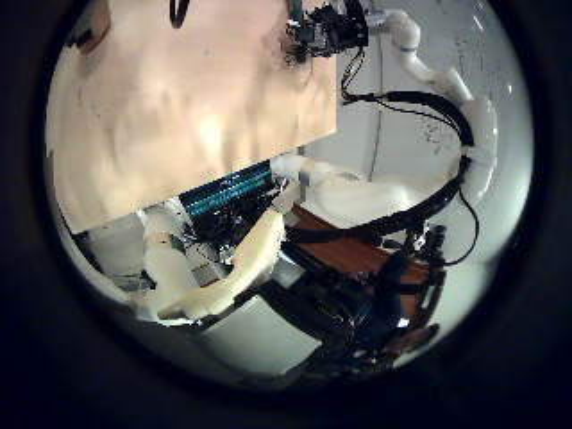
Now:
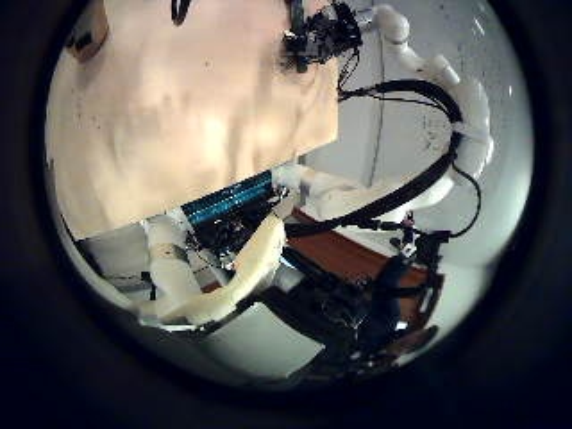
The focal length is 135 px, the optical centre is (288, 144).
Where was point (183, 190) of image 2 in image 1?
[180, 179]
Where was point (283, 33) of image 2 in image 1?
[286, 23]
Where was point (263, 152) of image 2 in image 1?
[262, 144]
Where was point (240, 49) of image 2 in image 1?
[239, 40]
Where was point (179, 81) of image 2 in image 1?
[179, 71]
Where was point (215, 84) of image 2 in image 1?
[214, 75]
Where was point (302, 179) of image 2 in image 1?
[302, 169]
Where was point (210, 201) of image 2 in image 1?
[208, 191]
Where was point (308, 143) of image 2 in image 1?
[307, 136]
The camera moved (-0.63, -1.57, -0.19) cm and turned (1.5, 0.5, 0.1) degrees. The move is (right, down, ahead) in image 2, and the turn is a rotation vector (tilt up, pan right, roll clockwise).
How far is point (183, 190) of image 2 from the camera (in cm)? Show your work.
In image 1: (180, 179)
Lens distortion: too large to triangulate
Depth ≈ 25.9 cm
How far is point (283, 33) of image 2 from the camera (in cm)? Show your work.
In image 1: (286, 23)
Lens distortion: too large to triangulate
Depth ≈ 36.1 cm
